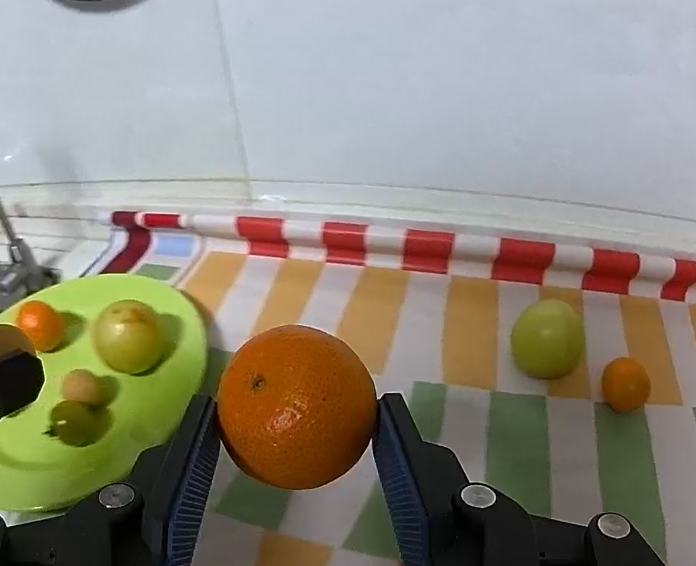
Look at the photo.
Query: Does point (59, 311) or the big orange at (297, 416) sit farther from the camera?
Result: point (59, 311)
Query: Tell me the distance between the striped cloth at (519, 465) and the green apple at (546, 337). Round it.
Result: about 8 cm
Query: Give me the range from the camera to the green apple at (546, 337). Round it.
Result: about 27 cm
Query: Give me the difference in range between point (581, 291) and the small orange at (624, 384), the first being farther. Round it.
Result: about 10 cm
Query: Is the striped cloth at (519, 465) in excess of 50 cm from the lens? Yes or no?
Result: no
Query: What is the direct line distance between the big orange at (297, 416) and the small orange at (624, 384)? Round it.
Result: about 23 cm
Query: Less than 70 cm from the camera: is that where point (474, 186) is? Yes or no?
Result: yes
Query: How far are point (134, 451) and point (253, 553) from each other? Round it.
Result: about 9 cm
